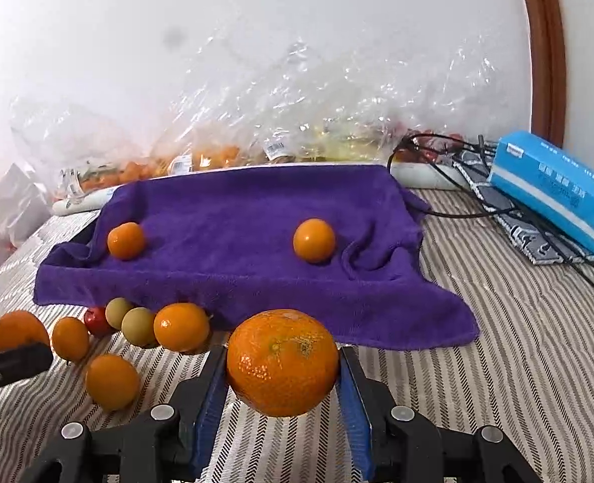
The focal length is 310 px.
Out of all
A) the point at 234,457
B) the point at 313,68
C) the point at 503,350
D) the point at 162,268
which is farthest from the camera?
the point at 313,68

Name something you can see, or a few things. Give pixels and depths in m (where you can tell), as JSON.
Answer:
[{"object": "blue tissue pack", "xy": [557, 190]}, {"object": "mandarin", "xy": [283, 361], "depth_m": 0.097}]

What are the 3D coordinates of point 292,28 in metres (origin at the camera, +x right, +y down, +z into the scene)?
(-0.003, -0.355, 0.423)

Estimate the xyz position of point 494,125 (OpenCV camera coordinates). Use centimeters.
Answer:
(35.7, -22.1, 45.0)

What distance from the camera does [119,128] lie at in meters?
0.45

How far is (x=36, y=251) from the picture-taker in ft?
1.18

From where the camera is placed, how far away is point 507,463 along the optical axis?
0.05 m

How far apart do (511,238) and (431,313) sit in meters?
0.16

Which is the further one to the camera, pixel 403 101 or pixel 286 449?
pixel 403 101

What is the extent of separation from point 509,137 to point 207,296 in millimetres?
326

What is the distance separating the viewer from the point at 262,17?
1.360ft

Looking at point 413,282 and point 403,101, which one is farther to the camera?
point 403,101

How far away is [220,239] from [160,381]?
0.510 ft

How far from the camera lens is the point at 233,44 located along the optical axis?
439mm

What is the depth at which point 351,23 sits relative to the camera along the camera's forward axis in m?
0.41

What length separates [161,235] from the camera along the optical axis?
31.3cm

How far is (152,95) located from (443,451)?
2.048 feet

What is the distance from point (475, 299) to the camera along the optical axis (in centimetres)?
19.2
